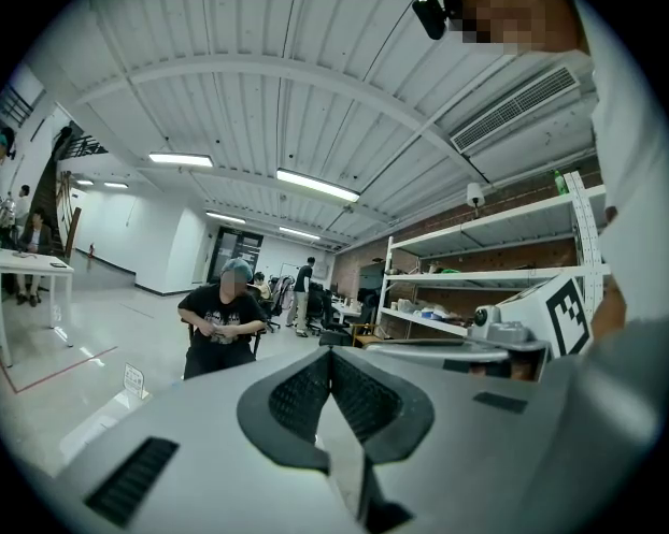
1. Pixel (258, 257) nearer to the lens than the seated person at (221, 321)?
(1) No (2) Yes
(1)
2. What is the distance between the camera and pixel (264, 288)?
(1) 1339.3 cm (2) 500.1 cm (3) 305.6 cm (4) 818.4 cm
(3)
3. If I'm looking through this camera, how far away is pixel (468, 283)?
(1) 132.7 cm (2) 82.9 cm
(1)
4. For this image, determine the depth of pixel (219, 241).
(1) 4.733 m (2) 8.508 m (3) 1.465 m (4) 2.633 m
(1)
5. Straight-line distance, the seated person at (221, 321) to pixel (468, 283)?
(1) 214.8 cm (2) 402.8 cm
(1)
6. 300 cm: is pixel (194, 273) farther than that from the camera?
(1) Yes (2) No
(1)
